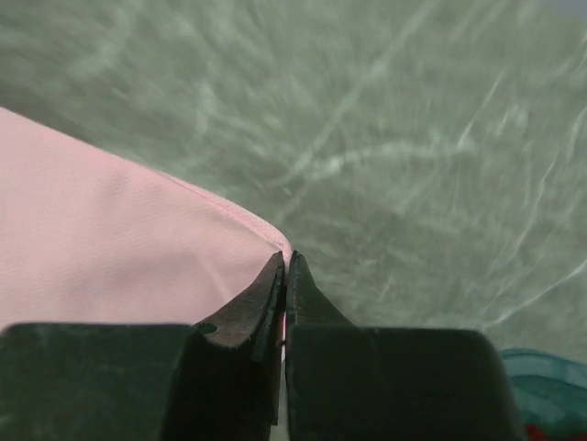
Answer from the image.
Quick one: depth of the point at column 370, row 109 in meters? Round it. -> Roughly 0.38 meters from the viewpoint.
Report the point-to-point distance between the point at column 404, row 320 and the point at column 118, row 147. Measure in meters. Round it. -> Close to 0.33 meters.
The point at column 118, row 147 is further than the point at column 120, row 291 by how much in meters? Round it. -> Depth difference is 0.16 meters.
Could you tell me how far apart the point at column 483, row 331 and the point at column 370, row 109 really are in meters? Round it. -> Roughly 0.25 meters.
